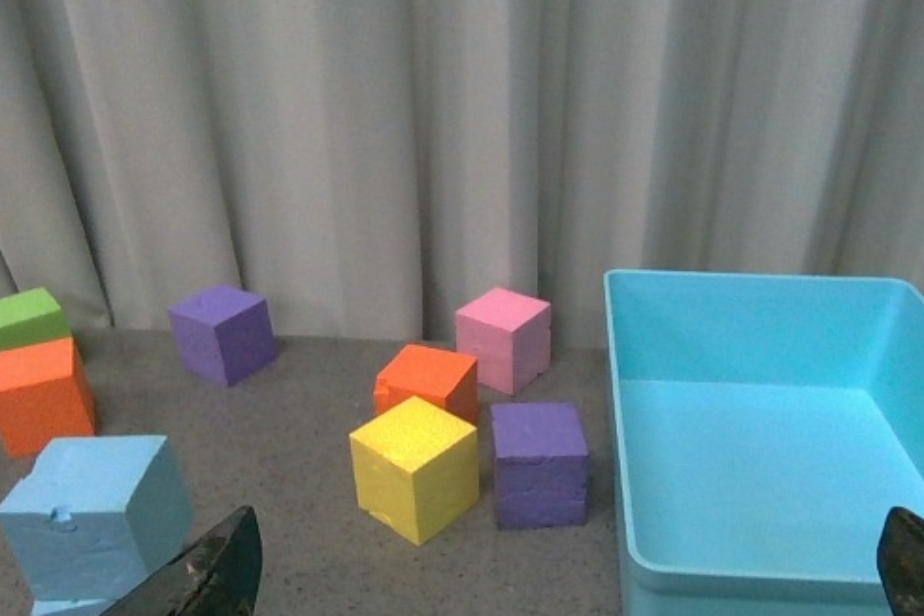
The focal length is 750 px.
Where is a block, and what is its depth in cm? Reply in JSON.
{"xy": [413, 454], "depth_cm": 46.5}
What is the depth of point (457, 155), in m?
0.65
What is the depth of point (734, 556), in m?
0.47
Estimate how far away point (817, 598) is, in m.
0.33
